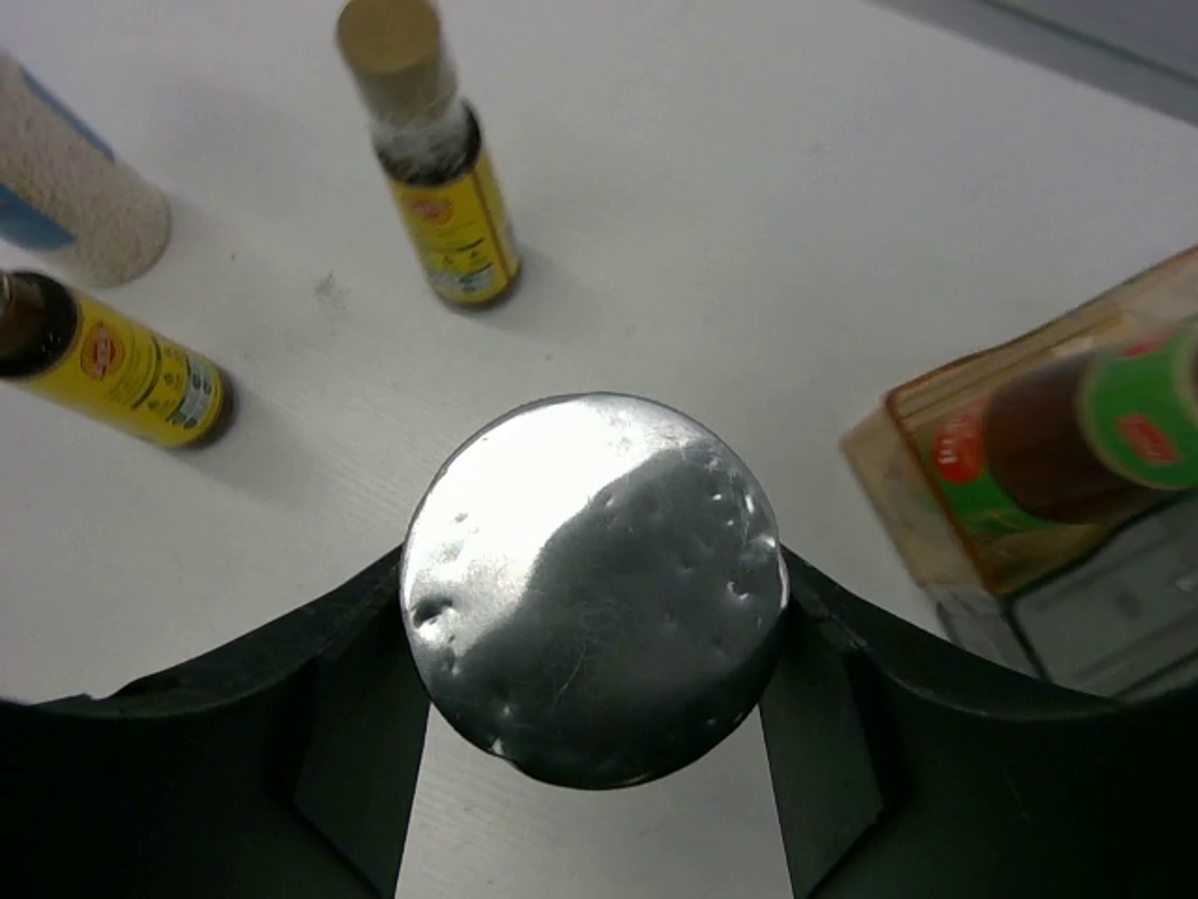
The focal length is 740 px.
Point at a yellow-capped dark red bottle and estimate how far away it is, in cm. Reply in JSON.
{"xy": [72, 351], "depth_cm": 23.1}
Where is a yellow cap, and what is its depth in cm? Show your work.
Position in the image: (388, 38)
Edge pixels: (351, 70), (443, 45)
Apparent size = sqrt((443 - 351)**2 + (70 - 45)**2) = 95 px
Real size ~ 2.6 cm
Depth = focal length * real size / apparent size = 740 * 2.6 / 95 = 20.3 cm
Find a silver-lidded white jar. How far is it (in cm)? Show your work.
Position in the image: (592, 575)
Edge pixels: (554, 400), (634, 783)
Apparent size = sqrt((634 - 554)**2 + (783 - 400)**2) = 391 px
Real size ~ 5.5 cm
Depth = focal length * real size / apparent size = 740 * 5.5 / 391 = 10.4 cm
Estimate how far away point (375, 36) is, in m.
0.20
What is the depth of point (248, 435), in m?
0.33
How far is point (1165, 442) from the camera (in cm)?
17.7
